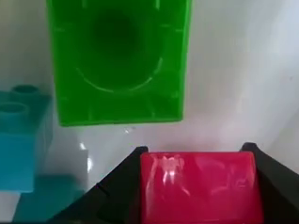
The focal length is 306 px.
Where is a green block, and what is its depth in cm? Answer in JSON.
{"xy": [116, 26], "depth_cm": 8.1}
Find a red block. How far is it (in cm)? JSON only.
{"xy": [201, 188], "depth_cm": 7.8}
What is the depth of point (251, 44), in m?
0.129
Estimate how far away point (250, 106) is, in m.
0.143
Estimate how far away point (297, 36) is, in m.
0.135
